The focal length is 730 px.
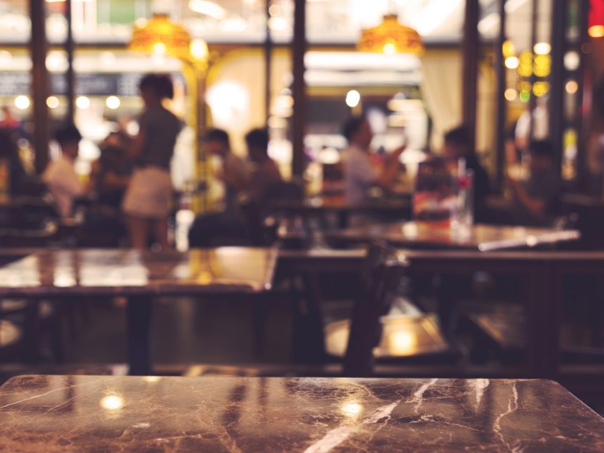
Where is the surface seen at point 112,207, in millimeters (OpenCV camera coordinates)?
(-1641, -163, 6339)

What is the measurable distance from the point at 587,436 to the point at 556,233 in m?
2.73

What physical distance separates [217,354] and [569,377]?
7.04 ft

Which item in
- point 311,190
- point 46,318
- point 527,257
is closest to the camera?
point 527,257

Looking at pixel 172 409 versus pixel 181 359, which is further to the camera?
pixel 181 359

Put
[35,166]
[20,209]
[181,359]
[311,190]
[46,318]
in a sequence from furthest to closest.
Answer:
[311,190], [35,166], [20,209], [181,359], [46,318]

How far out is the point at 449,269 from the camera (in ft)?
8.03

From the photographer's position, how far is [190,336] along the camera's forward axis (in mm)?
4496

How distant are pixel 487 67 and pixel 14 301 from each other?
9468mm

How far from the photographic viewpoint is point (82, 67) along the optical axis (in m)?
11.2

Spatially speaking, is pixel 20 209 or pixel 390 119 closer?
pixel 20 209

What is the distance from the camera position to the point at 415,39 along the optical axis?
5.51 metres

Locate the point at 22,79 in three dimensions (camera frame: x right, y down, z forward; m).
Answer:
(-4.25, -2.23, 11.09)

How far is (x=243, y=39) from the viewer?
1109 cm

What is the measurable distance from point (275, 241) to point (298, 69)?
158 inches

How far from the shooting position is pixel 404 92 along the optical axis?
11986mm

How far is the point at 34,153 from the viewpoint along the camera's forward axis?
7053mm

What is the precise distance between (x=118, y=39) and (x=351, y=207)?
6940mm

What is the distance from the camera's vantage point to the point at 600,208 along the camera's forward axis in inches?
202

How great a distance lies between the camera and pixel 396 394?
1.01m

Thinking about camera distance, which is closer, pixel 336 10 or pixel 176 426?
pixel 176 426

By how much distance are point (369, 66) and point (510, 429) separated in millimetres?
11130

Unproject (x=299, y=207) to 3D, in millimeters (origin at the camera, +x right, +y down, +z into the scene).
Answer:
(-21, -137, 5352)
